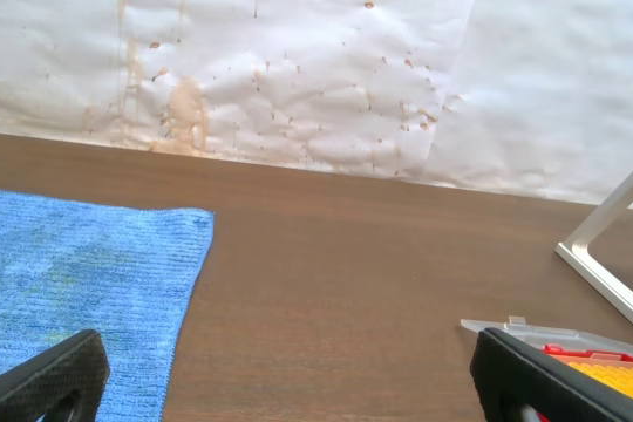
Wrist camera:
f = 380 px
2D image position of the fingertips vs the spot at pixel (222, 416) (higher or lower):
Higher.
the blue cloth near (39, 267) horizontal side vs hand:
Left.
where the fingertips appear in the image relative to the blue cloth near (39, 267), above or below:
Below.
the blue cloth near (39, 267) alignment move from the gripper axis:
9.1 inches left and 4.8 inches down.
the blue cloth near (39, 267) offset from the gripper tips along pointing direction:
7.7 inches.
